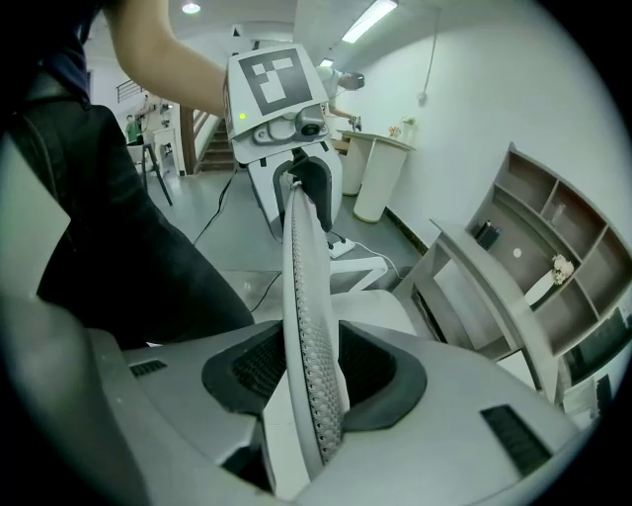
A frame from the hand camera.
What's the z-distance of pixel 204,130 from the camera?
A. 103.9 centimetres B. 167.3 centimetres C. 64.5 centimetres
B.
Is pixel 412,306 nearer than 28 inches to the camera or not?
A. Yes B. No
B.
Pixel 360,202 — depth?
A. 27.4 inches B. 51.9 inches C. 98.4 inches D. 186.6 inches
B.
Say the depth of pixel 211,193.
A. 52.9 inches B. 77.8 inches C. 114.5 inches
A.
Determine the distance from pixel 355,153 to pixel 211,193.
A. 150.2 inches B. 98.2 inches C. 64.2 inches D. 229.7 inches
C.
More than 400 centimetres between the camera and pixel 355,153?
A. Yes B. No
B.
